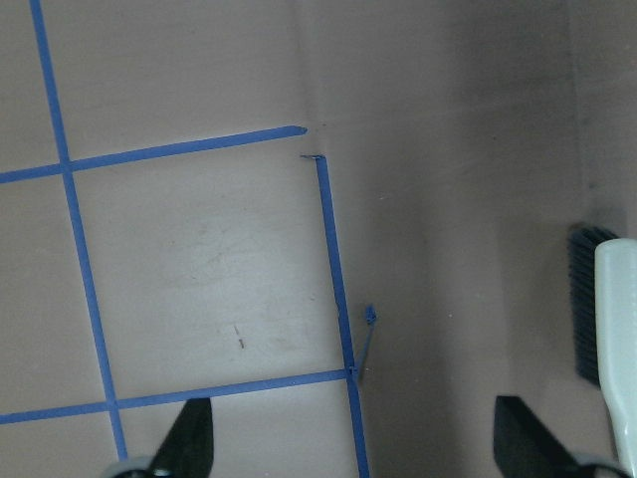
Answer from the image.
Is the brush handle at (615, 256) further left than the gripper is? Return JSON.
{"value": false}
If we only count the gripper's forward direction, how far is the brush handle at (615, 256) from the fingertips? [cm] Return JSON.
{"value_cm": 22.5}
